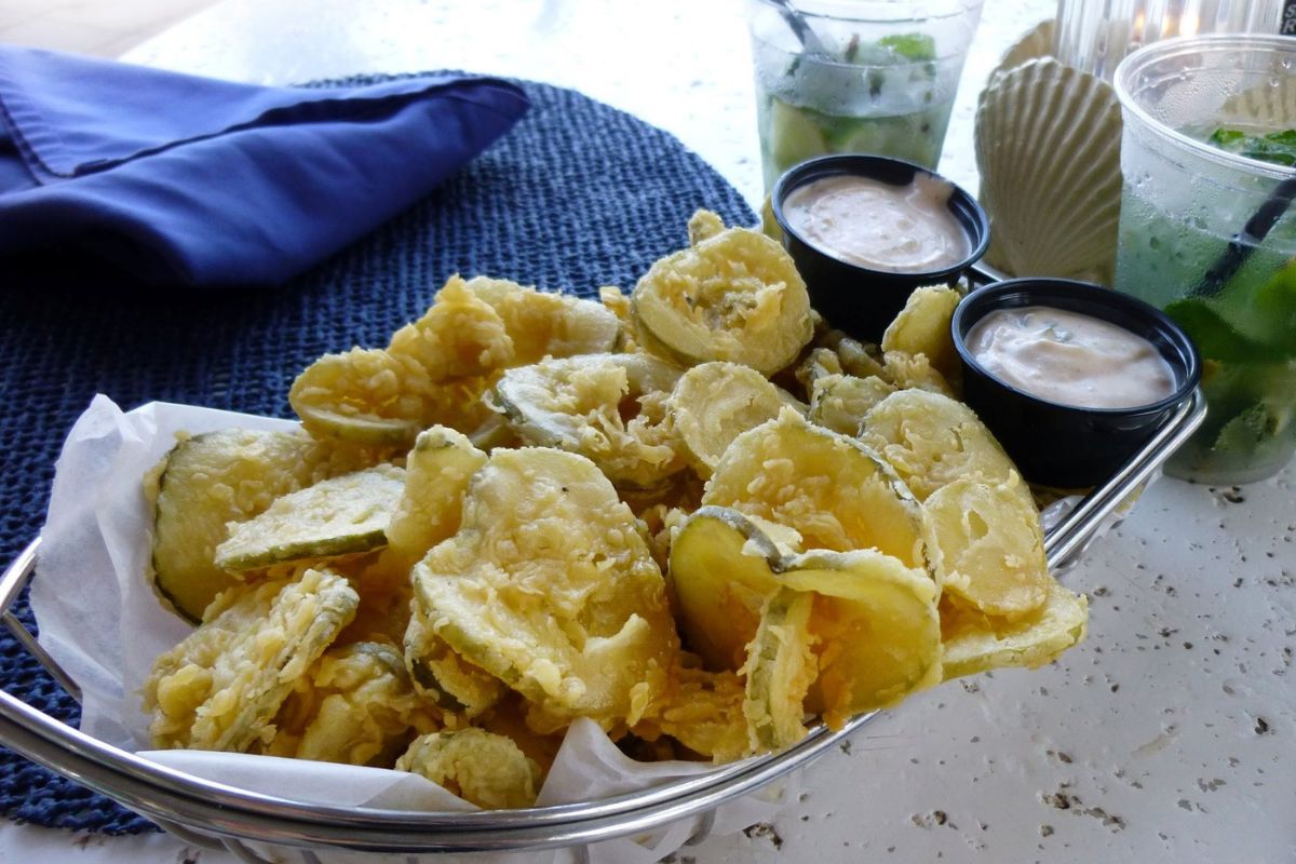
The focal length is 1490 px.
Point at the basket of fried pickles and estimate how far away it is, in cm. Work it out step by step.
Position in the image: (596, 535)
Endpoints: (143, 580), (1024, 483)
Span in pixels = sqrt((1024 - 143)**2 + (580 - 483)**2) = 886 px
Actual span ~ 20.3 cm
Depth = focal length * actual span / span in pixels = 1490 * 20.3 / 886 = 34.1 cm
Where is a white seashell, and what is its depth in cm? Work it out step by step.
Position in the image: (1051, 170)
Endpoints: (1041, 58), (1062, 277)
Span in pixels = sqrt((1062 - 1041)**2 + (277 - 58)**2) = 220 px
Actual span ~ 7.6 cm
Depth = focal length * actual span / span in pixels = 1490 * 7.6 / 220 = 51.5 cm
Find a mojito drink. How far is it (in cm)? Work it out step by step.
Position in the image: (849, 109)
Endpoints: (758, 115), (953, 102)
Span in pixels = sqrt((953 - 758)**2 + (115 - 102)**2) = 195 px
Actual span ~ 7.5 cm
Depth = focal length * actual span / span in pixels = 1490 * 7.5 / 195 = 57.3 cm
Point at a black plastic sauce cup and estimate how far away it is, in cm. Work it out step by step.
Position in the image: (1057, 423)
Endpoints: (959, 356), (1172, 410)
Span in pixels = sqrt((1172 - 959)**2 + (410 - 356)**2) = 220 px
Actual span ~ 5.8 cm
Depth = focal length * actual span / span in pixels = 1490 * 5.8 / 220 = 39.3 cm
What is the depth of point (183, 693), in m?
0.330
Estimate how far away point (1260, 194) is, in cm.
42.3
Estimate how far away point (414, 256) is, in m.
0.614
